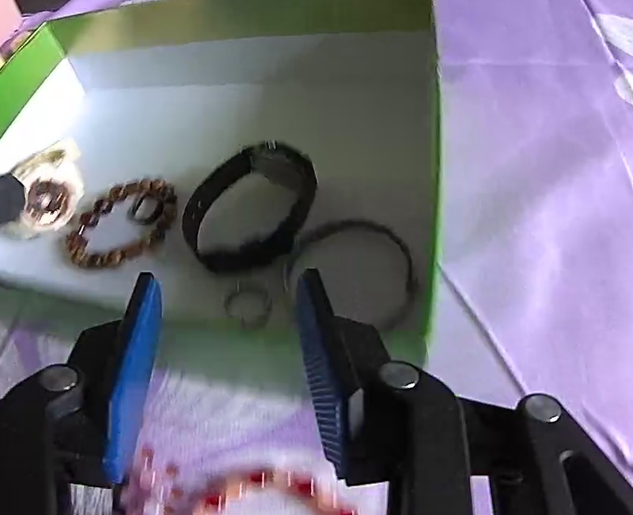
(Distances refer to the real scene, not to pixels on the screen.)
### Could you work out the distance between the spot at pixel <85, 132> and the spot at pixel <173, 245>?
5.4 inches

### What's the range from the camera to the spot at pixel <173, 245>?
9.7 inches

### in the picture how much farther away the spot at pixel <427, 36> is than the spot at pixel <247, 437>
2.5 inches

